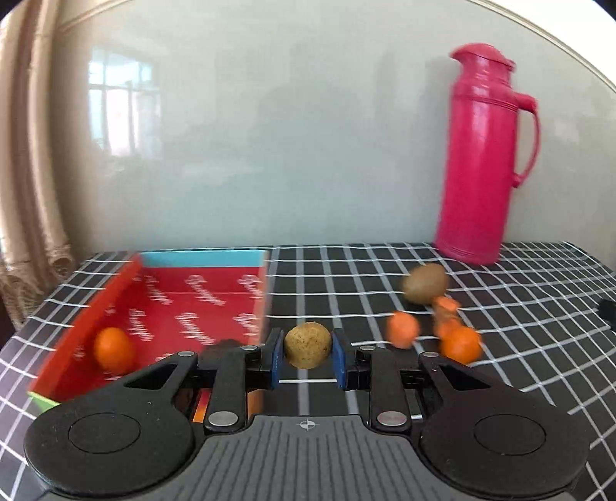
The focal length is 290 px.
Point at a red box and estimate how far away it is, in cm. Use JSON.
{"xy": [184, 304], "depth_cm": 32.7}
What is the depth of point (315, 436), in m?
0.06
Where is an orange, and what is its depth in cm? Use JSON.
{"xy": [114, 350], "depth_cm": 20.0}
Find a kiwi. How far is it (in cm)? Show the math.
Pixel: (425, 283)
Edges: (415, 266), (433, 301)
Span in the image = √((433 - 415)² + (301 - 266)²) = 39 px
True span ≈ 4.6 cm
Distance = focal length · true span / span in the image = 290 · 4.6 / 39 = 34.2 cm
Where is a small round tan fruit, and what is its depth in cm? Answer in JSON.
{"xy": [308, 345], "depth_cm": 12.2}
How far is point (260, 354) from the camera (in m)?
0.10
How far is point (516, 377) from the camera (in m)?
0.21
